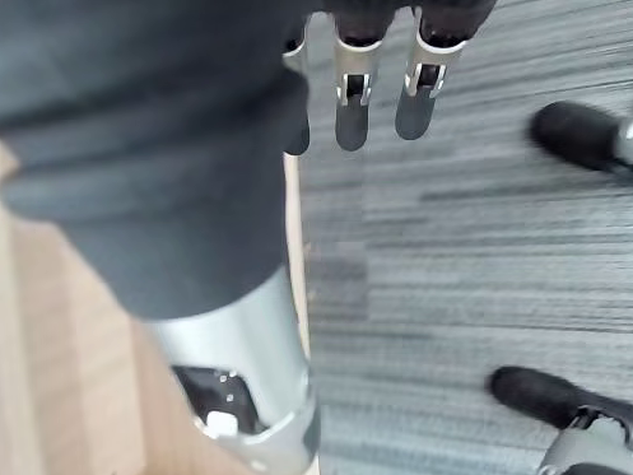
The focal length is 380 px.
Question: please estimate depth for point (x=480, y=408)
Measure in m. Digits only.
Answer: 0.597

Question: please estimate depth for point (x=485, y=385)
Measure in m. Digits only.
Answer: 0.590

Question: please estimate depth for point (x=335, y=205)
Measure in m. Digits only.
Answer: 0.652

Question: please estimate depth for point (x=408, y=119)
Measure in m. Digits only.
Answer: 0.163

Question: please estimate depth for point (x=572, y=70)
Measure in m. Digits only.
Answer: 0.502

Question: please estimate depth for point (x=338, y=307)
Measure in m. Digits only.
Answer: 0.672

